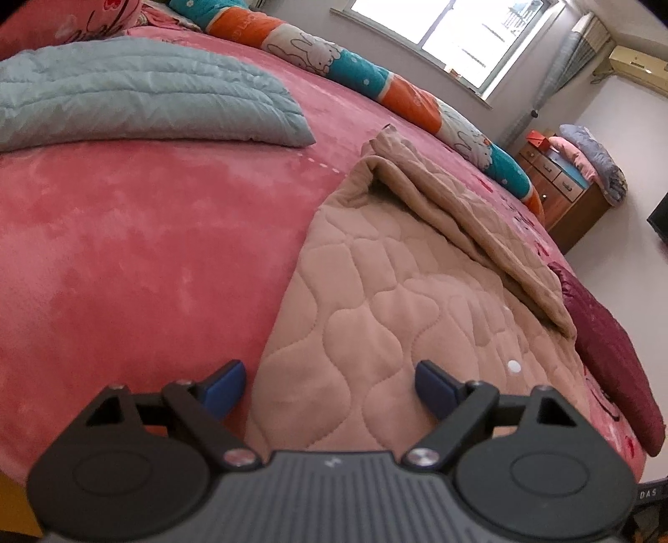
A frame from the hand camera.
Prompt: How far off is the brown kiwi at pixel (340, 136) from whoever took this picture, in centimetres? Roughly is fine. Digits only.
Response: Not in this picture.

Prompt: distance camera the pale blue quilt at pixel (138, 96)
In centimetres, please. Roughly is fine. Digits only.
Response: 20

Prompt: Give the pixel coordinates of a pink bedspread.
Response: (138, 250)

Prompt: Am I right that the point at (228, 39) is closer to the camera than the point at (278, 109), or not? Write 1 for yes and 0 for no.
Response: 0

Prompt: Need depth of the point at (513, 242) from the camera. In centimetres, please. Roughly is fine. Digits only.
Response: 40

